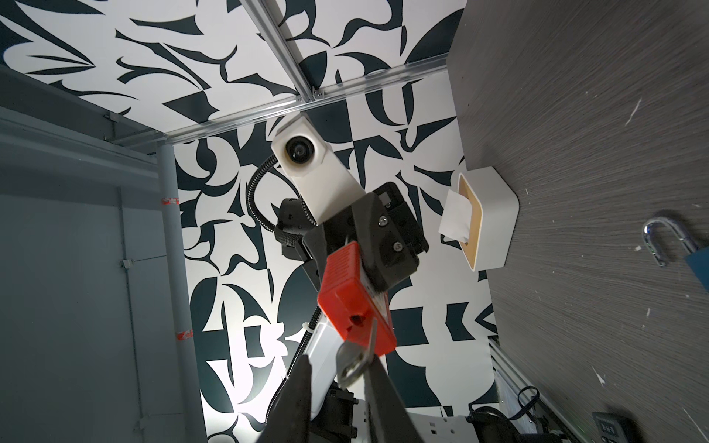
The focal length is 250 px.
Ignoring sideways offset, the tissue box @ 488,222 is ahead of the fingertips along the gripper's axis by 33.2 cm.
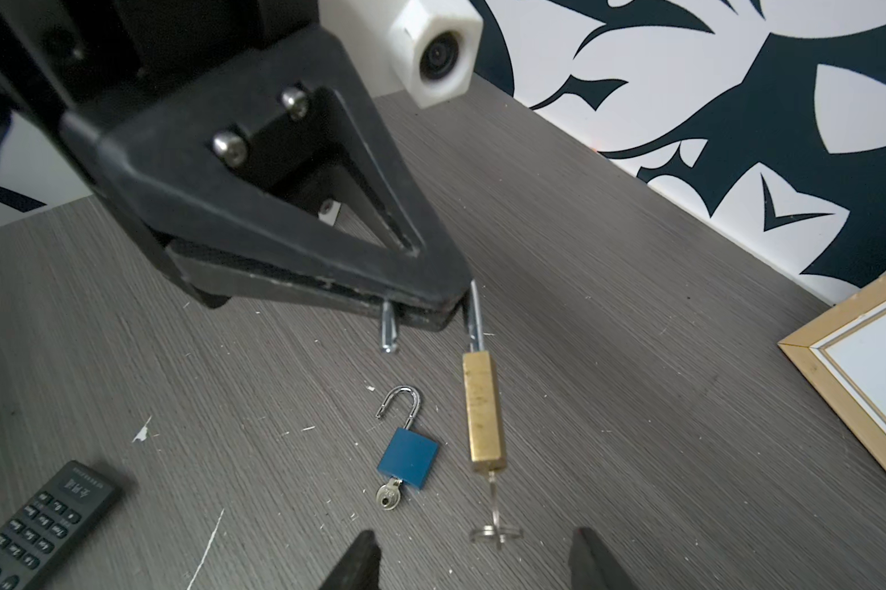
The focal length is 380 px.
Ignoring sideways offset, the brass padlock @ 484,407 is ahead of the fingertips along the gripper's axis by 1.7 cm.
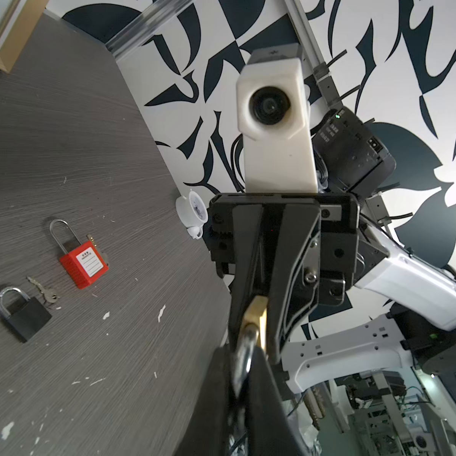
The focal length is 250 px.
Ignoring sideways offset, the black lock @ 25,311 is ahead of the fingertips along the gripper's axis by 12.7 cm.
